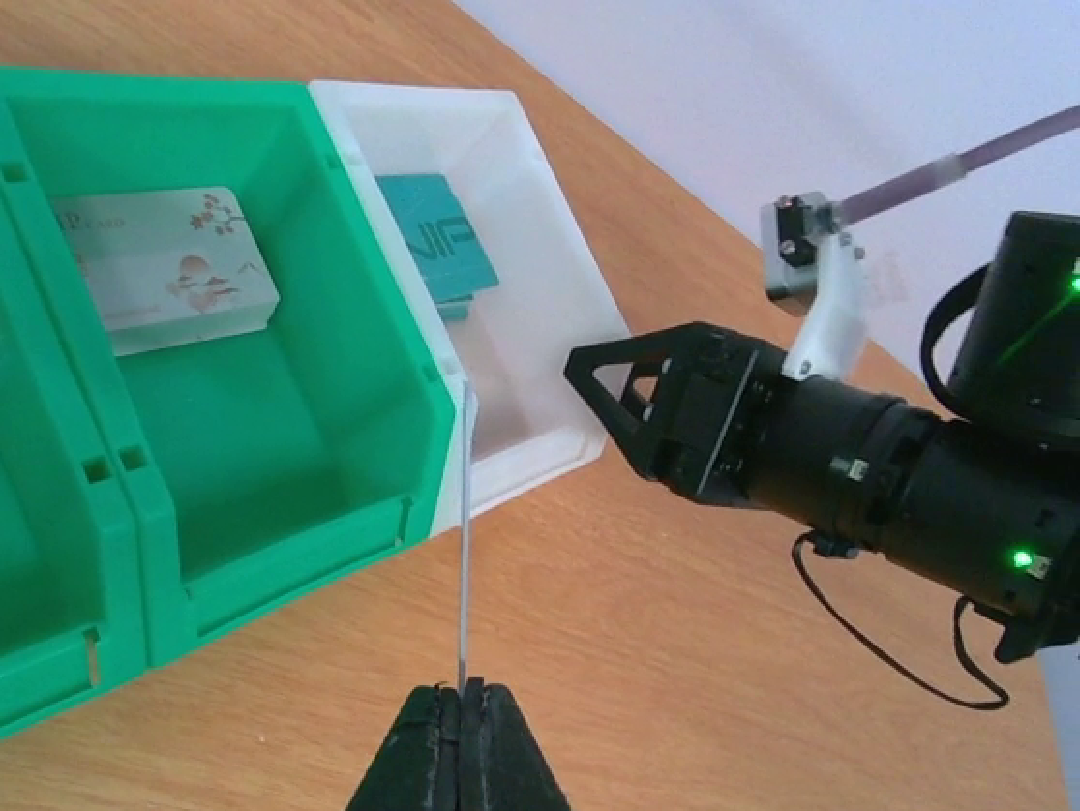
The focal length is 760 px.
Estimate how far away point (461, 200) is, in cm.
39.3
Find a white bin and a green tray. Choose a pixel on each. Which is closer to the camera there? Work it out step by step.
White bin: at (471, 136), depth ≈ 37.0 cm
Green tray: at (277, 453), depth ≈ 31.7 cm
Compare the depths: 31.7 < 37.0
Closer to the camera: green tray
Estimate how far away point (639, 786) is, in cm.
38.1
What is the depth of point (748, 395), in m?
0.28
